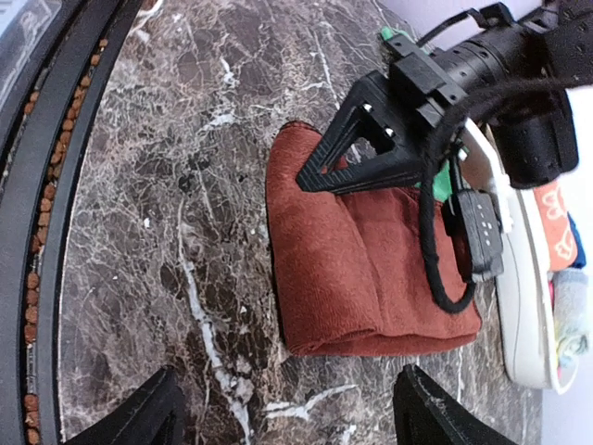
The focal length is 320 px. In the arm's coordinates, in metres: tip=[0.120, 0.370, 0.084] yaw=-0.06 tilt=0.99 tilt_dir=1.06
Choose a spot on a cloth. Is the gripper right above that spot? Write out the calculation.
Cloth: at (355, 297)
Going straight down, the gripper lands at: (211, 370)
Error right in the picture: about 0.053 m
Error up in the picture: about 0.036 m
Picture right, in the arm's axes = (cos(yaw), sin(yaw)) = (cos(-0.06), sin(-0.06)) = (0.998, -0.060)
Picture up, in the arm's axes = (-sin(yaw), cos(yaw)) = (0.060, 0.998)
Move = error right * picture right + error up * picture up = 0.053 * (0.998, -0.060) + 0.036 * (0.060, 0.998) = (0.055, 0.033) m
Goal = tip + move = (0.120, 0.370) + (0.055, 0.033) = (0.175, 0.403) m
Length of the move = sqrt(0.055^2 + 0.033^2) = 0.064 m
Lined up (within 0.02 m)? 0.064 >= 0.02, so no
